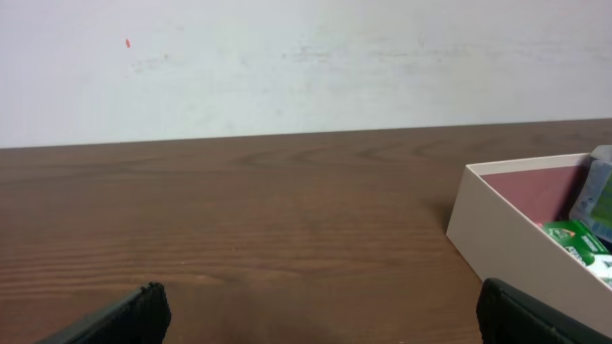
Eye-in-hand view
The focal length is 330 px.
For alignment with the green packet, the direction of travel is right.
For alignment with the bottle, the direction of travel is right.
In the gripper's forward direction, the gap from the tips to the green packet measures 19.6cm.
